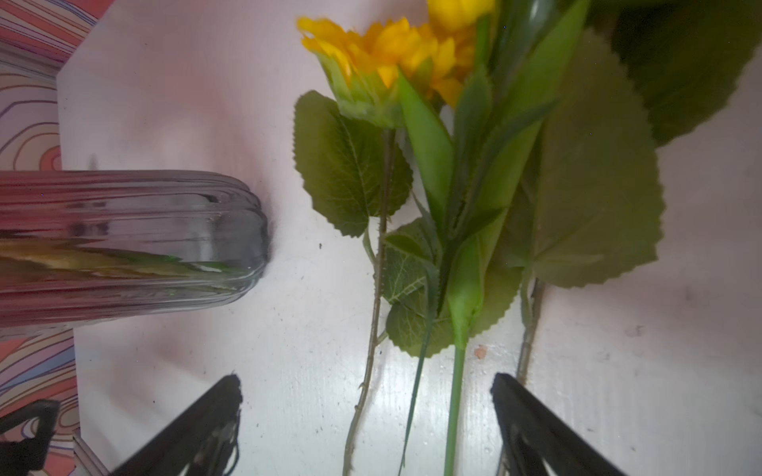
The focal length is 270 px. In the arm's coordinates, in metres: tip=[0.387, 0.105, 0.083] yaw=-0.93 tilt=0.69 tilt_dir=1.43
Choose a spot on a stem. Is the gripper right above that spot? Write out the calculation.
Stem: at (347, 457)
Going straight down, the gripper lands at: (411, 348)
Gap right in the image ≈ -0.063 m
Gap up in the image ≈ -0.099 m
Image right, in the arm's axes = (cos(yaw), sin(yaw)) = (cos(-0.93), sin(-0.93)) = (0.598, -0.802)
Image up, in the arm's axes = (-sin(yaw), cos(yaw)) = (0.802, 0.598)
Move = gap right × image right + gap up × image up = -0.063 × (0.598, -0.802) + (-0.099) × (0.802, 0.598) = (-0.117, -0.009) m
Goal = tip + move = (0.387, 0.105) + (-0.117, -0.009) = (0.270, 0.096) m
Distance to move = √((-0.117)² + (-0.009)²) = 0.117 m
Lined up (within 0.02 m)? 0.117 ≥ 0.02, so no
